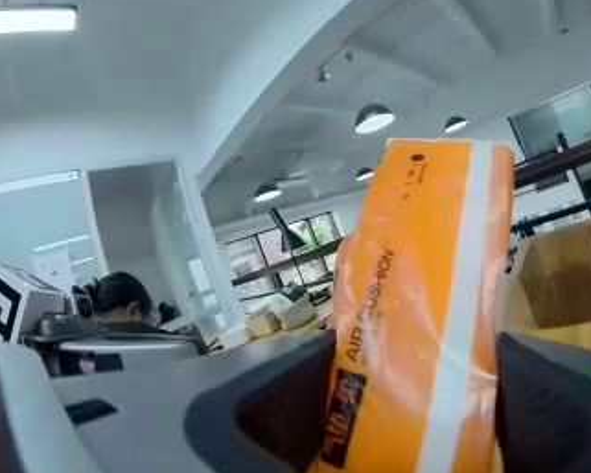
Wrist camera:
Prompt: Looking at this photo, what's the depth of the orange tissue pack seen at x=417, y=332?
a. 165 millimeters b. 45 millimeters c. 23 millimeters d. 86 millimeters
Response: d

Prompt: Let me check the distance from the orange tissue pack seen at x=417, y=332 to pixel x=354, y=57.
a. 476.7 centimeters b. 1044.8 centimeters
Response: a

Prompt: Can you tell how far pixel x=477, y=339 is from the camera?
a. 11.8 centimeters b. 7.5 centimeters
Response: b

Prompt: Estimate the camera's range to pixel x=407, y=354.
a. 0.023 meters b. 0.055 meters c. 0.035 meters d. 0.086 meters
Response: d

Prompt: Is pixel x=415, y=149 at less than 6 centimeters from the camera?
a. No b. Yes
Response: a

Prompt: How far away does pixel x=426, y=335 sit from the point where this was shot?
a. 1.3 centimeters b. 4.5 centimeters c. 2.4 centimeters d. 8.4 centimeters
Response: d

